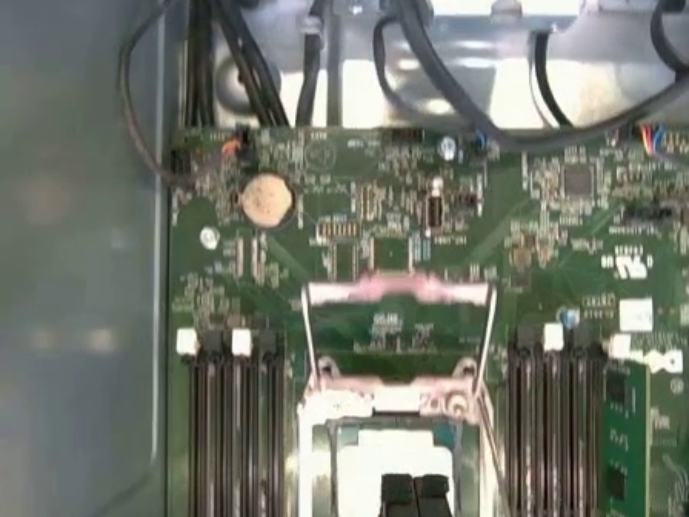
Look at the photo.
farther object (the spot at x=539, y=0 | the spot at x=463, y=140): The spot at x=463, y=140
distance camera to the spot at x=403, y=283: 23.9 centimeters
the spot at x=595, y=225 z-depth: 23.6 centimeters
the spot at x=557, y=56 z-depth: 25.2 centimeters
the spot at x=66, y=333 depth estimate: 17.5 centimeters
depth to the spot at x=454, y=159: 24.1 centimeters
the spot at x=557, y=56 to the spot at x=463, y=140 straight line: 5.9 centimeters
